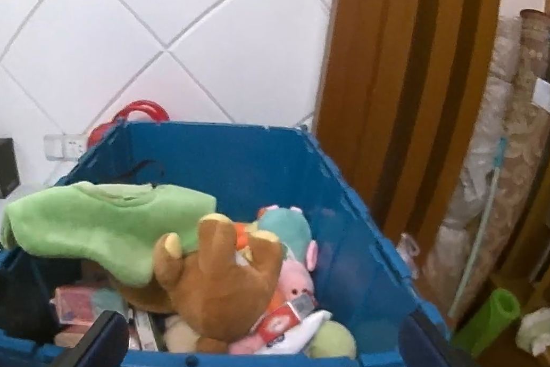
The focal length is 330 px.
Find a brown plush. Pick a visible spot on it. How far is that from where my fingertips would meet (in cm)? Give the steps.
Where the fingertips would meet: at (266, 305), depth ≈ 12.9 cm
Brown plush: at (221, 296), depth ≈ 25.1 cm
Forward = object depth - fingertip depth = 25.1 - 12.9 = 12.2 cm
Right of the fingertips ≈ -3.4 cm
Down from the fingertips ≈ 2.7 cm
Distance = √(forward² + right² + down²) = √(12.2² + (-3.4)² + 2.7²) = 12.9 cm
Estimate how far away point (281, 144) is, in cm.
69.5
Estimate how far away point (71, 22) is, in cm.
69.7
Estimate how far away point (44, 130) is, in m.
0.849
